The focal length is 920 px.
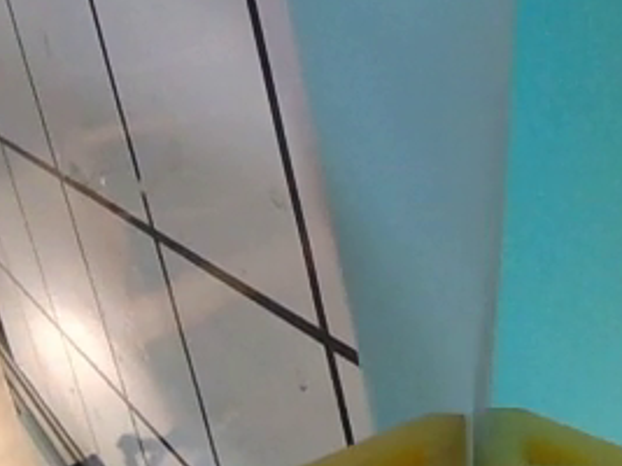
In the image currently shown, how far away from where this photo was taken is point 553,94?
0.353ft

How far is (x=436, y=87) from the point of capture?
13.0 centimetres

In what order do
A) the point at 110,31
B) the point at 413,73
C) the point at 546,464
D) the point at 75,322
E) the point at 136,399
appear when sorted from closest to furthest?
the point at 546,464
the point at 413,73
the point at 110,31
the point at 136,399
the point at 75,322

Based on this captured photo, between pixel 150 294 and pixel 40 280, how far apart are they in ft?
0.64

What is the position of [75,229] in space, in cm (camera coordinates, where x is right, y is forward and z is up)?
(-9.0, 37.7, 0.3)

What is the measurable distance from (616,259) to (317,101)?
2.72 inches

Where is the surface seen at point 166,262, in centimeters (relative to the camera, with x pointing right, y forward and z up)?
(-4.1, 28.0, -0.8)

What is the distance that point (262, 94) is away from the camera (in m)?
0.18

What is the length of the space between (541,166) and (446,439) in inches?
1.74

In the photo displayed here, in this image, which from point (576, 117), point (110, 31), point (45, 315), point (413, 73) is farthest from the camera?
point (45, 315)

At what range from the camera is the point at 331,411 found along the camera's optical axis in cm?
21.0

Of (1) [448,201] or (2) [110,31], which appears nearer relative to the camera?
(1) [448,201]

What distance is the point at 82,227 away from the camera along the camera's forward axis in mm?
363

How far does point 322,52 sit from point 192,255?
11.4 centimetres

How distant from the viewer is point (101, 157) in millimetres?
304

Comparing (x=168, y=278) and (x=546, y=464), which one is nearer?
(x=546, y=464)

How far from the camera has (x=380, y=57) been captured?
14.0 centimetres

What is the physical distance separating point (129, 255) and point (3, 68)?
0.12 m

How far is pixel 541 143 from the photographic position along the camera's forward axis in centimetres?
11.3

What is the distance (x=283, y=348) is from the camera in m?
0.22

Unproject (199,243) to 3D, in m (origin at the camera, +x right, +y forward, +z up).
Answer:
(-0.028, 0.248, -0.002)

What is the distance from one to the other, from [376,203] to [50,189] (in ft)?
0.85

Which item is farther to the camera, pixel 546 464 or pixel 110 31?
pixel 110 31
